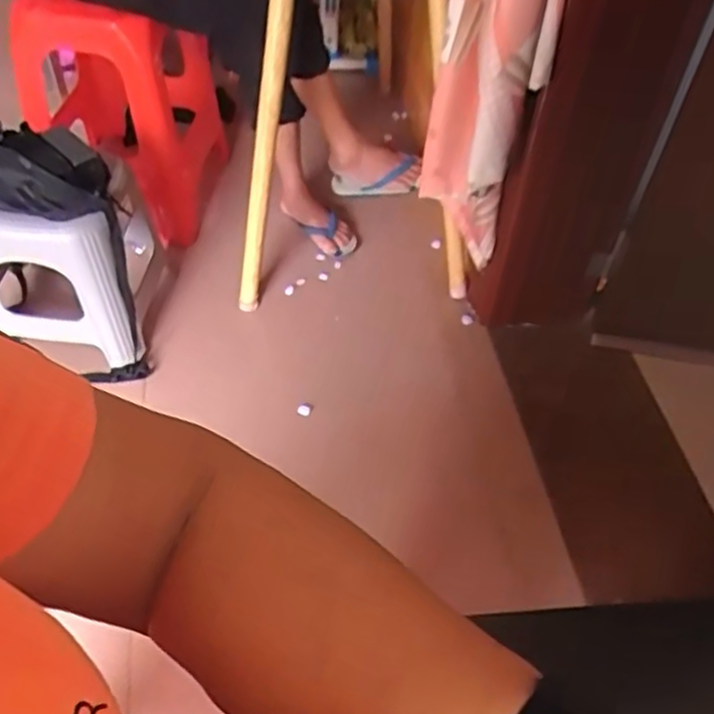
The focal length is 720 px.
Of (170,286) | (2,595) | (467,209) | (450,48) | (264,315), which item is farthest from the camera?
(264,315)

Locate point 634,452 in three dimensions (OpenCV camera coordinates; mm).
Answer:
(586, 202, 1510)

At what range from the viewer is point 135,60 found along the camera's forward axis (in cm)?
133.7

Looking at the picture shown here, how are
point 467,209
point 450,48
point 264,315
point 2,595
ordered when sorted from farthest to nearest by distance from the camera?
point 264,315 → point 467,209 → point 450,48 → point 2,595

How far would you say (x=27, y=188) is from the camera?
3.809ft

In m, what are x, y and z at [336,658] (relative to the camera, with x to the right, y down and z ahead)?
(-0.007, 0.106, 0.245)

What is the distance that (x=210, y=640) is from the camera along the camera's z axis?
0.269 m

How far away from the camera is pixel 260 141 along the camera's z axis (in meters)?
1.350

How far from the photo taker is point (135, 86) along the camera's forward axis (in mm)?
1351

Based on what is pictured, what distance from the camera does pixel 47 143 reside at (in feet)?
4.010

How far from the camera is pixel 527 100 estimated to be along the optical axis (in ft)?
3.544

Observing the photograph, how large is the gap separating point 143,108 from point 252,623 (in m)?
1.327

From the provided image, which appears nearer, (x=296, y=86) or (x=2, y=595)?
(x=2, y=595)

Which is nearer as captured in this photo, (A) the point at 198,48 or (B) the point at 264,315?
(A) the point at 198,48

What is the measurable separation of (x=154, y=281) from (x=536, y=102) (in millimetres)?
899

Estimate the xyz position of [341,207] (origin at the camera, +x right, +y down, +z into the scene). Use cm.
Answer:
(-3.8, -36.2, 177.2)

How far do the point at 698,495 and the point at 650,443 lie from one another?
0.144m

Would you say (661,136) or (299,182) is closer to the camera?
(661,136)

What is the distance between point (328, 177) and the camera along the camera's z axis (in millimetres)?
1712

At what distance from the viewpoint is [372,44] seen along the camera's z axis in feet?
7.187

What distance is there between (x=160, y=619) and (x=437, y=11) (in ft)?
3.772

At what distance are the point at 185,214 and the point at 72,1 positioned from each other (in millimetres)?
431

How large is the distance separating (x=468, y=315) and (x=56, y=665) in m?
1.447
